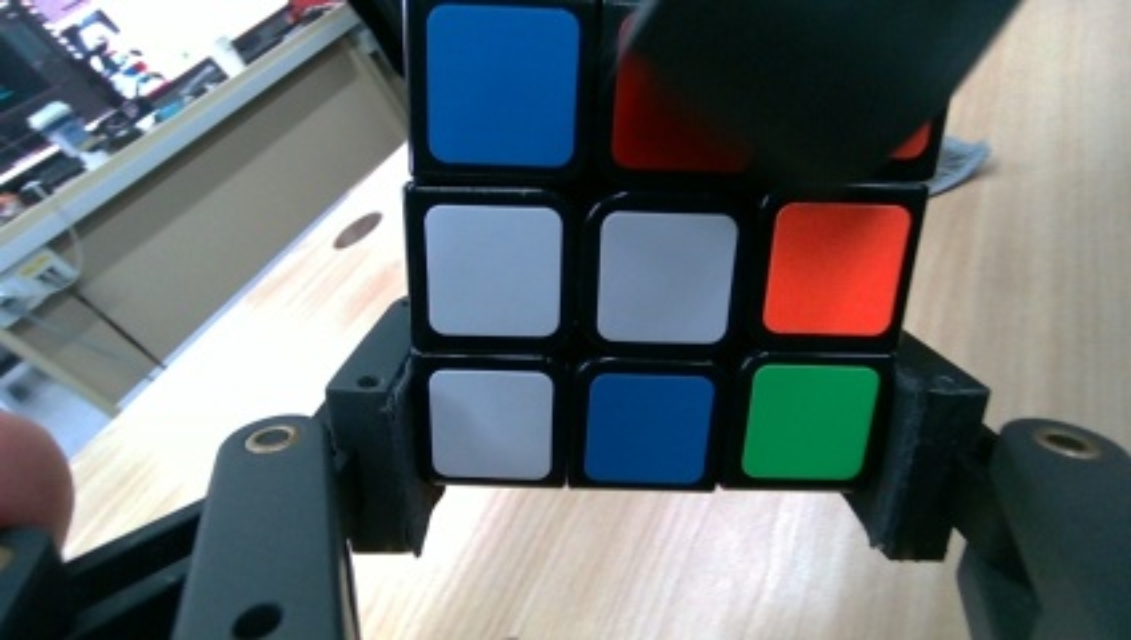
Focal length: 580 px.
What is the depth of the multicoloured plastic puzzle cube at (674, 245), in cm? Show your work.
Actual size ~ 6.4 cm
Edges: (409, 245), (913, 245)
Size in pixels = 913 - 409 = 504 px
Depth = focal length * actual size / size in pixels = 580 * 6.4 / 504 = 7.4 cm
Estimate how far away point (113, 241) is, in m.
1.274
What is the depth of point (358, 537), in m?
0.080
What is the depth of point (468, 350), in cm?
7.9
